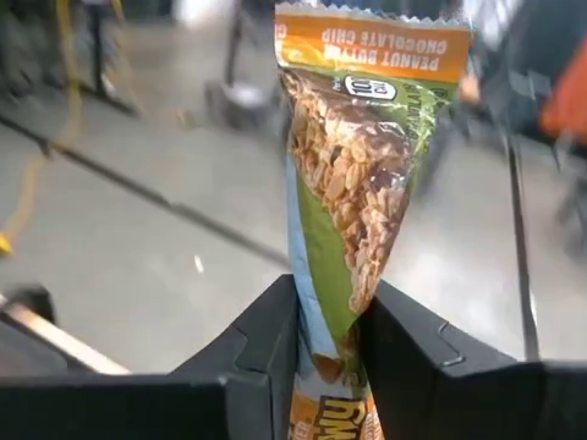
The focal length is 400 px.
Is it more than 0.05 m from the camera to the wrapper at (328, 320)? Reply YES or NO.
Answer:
YES
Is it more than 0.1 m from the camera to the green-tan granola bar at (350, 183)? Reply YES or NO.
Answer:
NO
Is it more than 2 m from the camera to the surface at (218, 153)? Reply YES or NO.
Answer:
YES
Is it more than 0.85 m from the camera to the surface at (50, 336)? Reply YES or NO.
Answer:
NO
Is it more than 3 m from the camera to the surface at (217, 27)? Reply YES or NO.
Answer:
YES
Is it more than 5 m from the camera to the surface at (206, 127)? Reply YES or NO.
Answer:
NO
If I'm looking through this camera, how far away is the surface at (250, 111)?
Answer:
3.12 m
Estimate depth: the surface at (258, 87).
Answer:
3.37 m
